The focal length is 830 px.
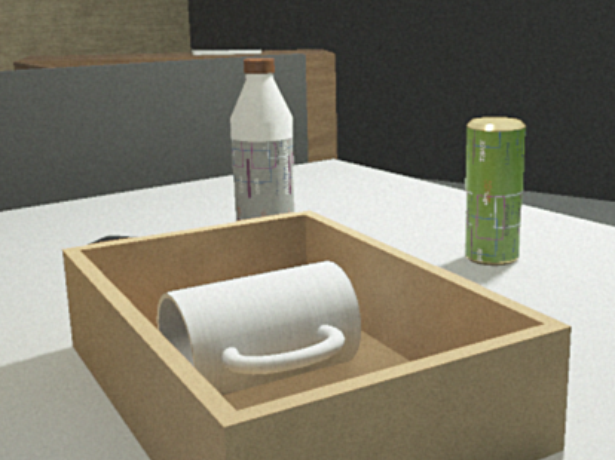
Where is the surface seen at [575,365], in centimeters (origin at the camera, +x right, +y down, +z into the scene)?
(18.5, 9.4, 56.3)

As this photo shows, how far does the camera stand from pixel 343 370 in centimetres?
56.4

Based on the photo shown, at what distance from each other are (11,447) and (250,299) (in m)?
0.159

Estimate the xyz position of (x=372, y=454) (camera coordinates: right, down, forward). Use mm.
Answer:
(31, 106, 393)

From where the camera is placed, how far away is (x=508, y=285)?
0.721 m

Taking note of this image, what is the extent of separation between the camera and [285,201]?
0.832m

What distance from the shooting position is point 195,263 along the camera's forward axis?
2.125 feet

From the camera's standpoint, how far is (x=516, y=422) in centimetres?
43.6

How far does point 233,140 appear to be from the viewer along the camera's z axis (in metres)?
0.821

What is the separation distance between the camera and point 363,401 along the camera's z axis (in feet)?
1.258

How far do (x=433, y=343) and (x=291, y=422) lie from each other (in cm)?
19.9

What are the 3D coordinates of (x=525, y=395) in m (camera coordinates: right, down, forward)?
(0.115, 0.088, 0.434)

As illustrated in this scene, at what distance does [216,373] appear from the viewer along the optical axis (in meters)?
0.501

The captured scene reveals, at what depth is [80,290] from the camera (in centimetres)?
57.0
